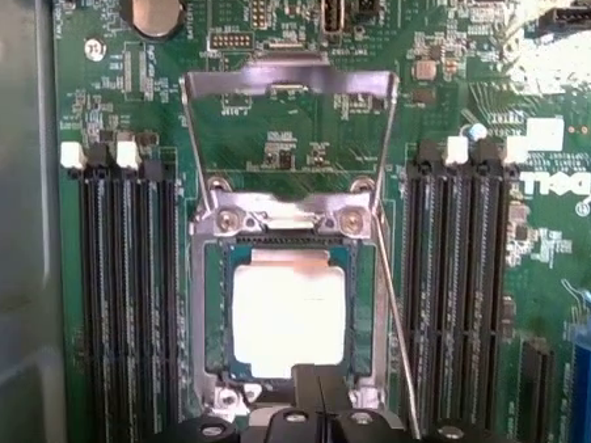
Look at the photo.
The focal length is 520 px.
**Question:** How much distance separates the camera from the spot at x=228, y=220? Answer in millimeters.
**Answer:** Approximately 192 millimeters

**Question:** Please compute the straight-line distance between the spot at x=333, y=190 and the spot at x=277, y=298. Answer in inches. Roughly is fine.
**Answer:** Approximately 2 inches

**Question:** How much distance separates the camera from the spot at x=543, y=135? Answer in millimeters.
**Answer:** Approximately 194 millimeters

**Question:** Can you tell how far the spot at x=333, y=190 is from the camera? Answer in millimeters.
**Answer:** Approximately 196 millimeters

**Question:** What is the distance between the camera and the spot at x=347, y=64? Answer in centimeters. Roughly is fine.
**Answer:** Approximately 19 centimeters

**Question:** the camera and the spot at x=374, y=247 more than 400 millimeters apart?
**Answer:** No

